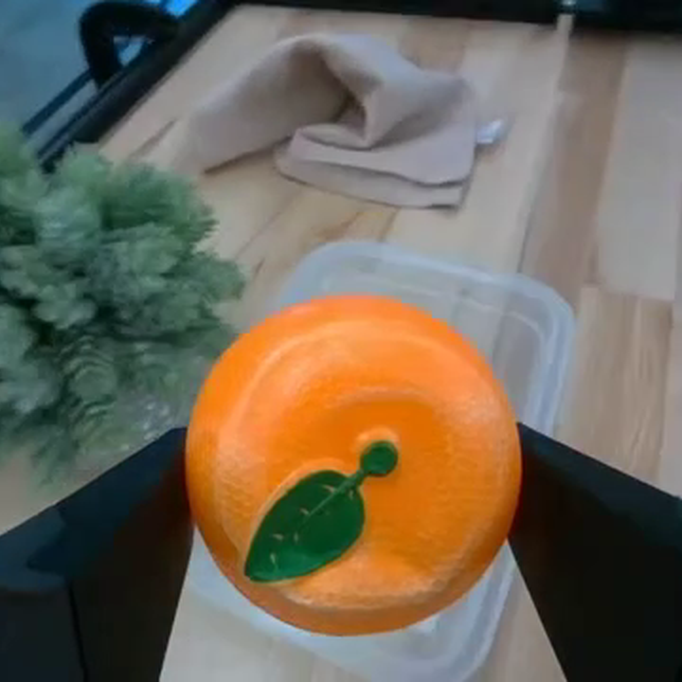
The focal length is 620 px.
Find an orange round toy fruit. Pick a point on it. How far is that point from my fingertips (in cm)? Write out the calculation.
Where the fingertips would meet: at (343, 454), depth ≈ 11.0 cm
Orange round toy fruit: at (353, 444), depth ≈ 8.4 cm
Ahead = object depth - fingertip depth = 8.4 - 11.0 = -2.6 cm
Right of the fingertips ≈ -0.1 cm
Down from the fingertips ≈ -0.6 cm
Distance = √(ahead² + right² + down²) = √((-2.6)² + (-0.1)² + (-0.6)²) = 2.7 cm
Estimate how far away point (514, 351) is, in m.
0.308
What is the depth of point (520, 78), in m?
0.463
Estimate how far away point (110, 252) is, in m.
0.204
